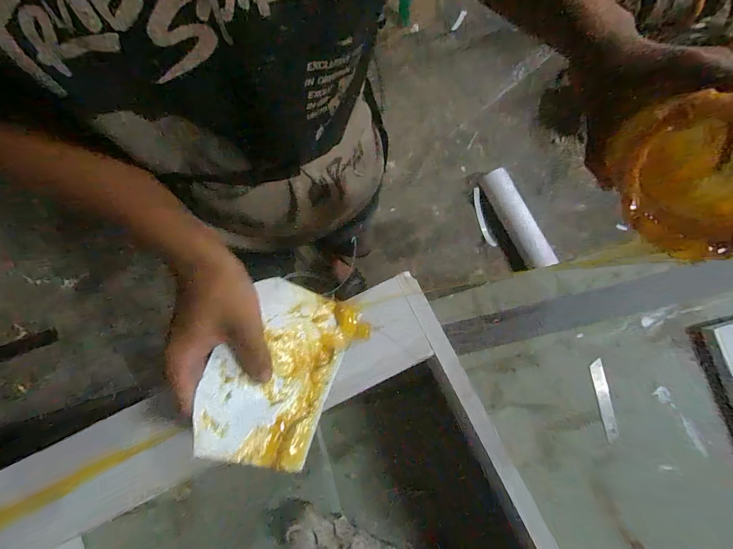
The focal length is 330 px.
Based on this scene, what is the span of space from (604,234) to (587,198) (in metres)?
0.164

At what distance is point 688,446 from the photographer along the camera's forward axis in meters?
0.432

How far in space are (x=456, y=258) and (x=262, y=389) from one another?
116.6cm

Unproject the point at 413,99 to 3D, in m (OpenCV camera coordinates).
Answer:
(0.201, -0.745, 1.419)

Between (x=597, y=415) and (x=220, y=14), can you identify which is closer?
(x=220, y=14)

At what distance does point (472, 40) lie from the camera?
1.422 meters

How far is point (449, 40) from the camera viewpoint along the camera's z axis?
1.426 m

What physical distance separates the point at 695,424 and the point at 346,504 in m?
0.464

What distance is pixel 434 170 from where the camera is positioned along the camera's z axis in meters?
1.403

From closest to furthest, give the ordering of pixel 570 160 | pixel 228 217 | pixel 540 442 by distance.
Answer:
1. pixel 228 217
2. pixel 540 442
3. pixel 570 160

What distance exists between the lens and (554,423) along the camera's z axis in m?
0.439

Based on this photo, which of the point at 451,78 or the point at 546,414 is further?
the point at 451,78

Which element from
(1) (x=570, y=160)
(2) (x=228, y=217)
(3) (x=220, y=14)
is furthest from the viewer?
(1) (x=570, y=160)

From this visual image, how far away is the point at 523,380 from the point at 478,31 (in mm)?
1555

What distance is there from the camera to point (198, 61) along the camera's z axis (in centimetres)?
20.6

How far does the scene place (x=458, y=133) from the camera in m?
1.391

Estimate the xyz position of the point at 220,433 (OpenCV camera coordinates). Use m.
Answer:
(-0.118, 0.128, 0.269)

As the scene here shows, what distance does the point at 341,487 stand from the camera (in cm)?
42.6

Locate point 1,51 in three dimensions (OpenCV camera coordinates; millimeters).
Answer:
(-178, -108, 162)

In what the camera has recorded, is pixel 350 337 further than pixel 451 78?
No

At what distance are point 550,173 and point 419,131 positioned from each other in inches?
22.81

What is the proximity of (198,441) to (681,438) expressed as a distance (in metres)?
0.574

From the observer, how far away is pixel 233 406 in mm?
279
